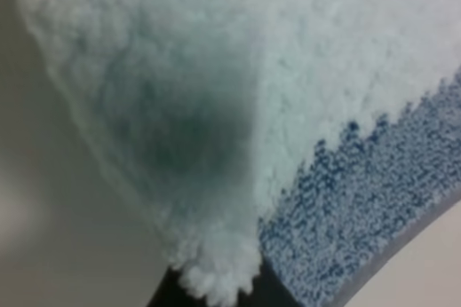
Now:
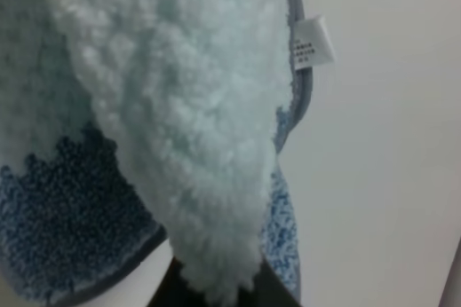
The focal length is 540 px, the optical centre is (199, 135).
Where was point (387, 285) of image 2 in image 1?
out of view
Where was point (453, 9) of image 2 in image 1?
out of view
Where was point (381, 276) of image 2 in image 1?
out of view
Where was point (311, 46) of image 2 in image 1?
out of view
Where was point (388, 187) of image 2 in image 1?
out of view
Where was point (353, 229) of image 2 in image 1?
out of view
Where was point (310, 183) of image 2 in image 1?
out of view
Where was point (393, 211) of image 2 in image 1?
out of view
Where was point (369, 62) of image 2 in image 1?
out of view
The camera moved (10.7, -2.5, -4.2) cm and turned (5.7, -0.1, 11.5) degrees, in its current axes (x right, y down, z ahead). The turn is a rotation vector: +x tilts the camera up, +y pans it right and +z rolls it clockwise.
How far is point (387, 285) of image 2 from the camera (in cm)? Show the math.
Same point in image 1: out of view, so can't triangulate
Estimated depth ≈ 32.4 cm
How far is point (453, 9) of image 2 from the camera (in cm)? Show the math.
Same point in image 1: out of view, so can't triangulate
Estimated depth ≈ 27.2 cm
